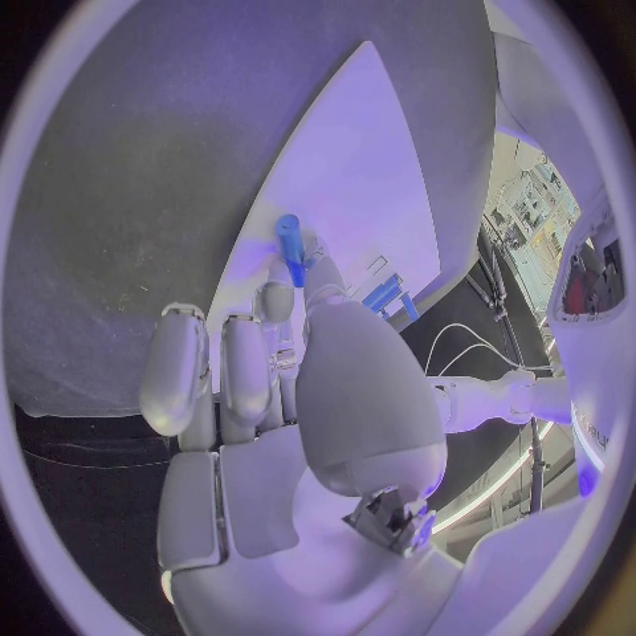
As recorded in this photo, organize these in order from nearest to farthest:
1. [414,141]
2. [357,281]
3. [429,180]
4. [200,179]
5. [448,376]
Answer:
[200,179], [414,141], [429,180], [357,281], [448,376]

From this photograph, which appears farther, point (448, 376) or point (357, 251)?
point (448, 376)

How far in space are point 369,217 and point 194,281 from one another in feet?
0.460

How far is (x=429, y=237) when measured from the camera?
0.197 m

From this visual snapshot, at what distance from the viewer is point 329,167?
0.294ft

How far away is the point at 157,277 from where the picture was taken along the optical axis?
9.3 centimetres

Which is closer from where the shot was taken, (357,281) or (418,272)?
(357,281)

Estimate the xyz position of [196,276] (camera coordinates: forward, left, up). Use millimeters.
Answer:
(111, 82, 23)

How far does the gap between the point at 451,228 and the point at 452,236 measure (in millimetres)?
30

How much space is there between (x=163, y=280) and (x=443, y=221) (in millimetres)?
298

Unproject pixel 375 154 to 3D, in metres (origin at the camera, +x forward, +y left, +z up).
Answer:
(0.091, -0.040, 0.083)

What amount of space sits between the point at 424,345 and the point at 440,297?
18.5cm

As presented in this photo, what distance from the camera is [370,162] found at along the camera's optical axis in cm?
9.5

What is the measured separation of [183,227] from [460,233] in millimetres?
373

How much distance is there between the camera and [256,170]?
0.079 meters

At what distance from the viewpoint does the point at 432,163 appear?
0.109m

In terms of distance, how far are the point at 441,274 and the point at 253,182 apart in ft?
1.440

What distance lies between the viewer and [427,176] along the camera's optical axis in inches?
4.66

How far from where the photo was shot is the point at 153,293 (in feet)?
0.326

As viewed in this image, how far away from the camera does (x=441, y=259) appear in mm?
276

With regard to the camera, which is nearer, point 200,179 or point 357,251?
point 200,179

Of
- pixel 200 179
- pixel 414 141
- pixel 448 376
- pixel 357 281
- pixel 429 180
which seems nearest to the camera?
pixel 200 179

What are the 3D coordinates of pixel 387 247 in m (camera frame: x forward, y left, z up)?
(0.172, -0.079, 0.059)
